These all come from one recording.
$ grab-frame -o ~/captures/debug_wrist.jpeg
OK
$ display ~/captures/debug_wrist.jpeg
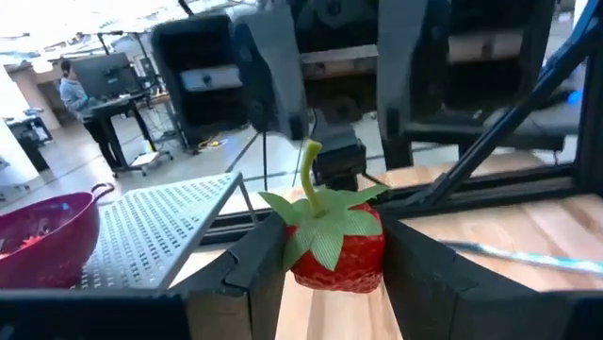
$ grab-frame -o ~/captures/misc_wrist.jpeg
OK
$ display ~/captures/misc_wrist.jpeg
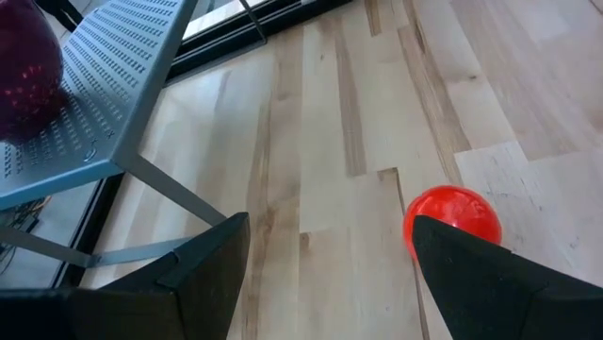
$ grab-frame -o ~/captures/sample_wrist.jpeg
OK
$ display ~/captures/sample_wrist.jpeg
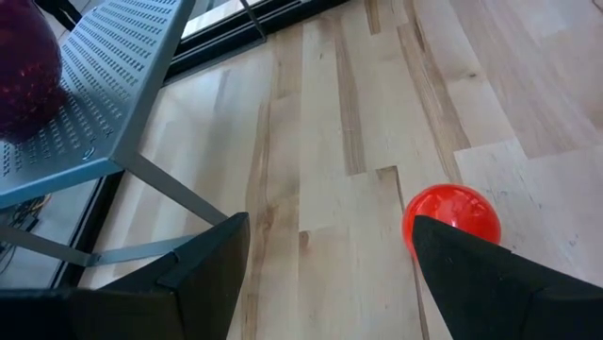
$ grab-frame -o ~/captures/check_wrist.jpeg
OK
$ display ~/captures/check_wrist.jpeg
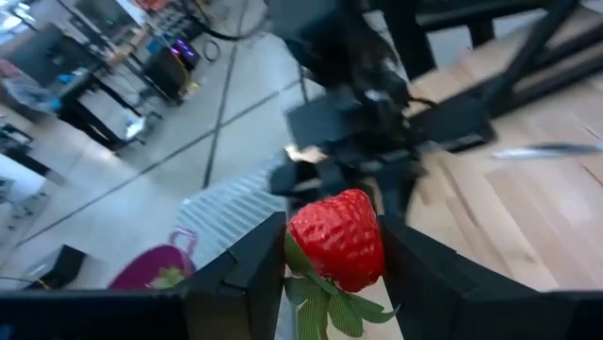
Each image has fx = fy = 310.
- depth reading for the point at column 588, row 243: 0.3 m.
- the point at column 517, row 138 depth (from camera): 0.4 m.
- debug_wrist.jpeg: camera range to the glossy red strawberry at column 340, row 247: 0.1 m.
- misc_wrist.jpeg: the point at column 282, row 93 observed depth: 0.4 m.
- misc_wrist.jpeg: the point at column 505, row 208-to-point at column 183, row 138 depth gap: 0.2 m.
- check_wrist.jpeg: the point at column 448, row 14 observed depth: 0.6 m.
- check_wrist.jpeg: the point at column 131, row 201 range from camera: 3.0 m.
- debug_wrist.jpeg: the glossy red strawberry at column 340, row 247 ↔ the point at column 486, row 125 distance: 0.6 m.
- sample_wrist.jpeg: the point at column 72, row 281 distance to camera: 0.3 m.
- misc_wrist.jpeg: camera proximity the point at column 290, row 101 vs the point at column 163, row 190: The point at column 163, row 190.
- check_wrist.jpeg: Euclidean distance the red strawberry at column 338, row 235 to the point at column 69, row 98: 4.2 m.
